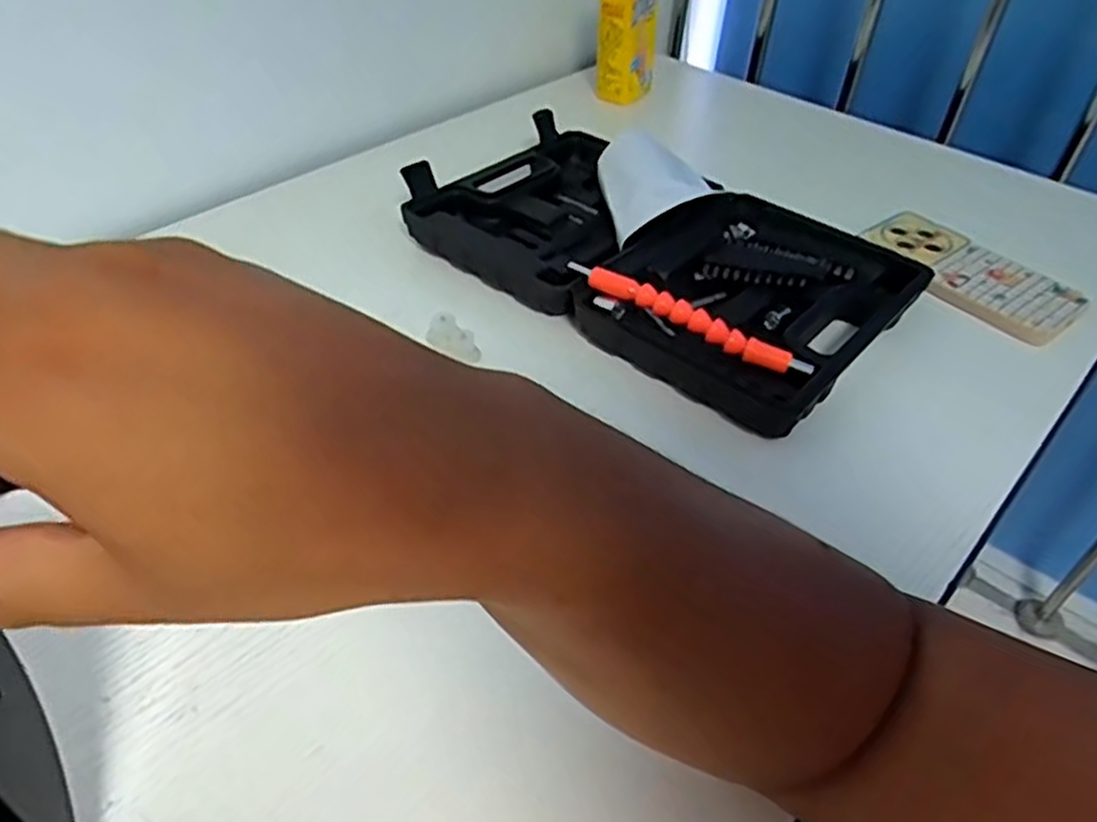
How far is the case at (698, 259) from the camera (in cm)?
56.3
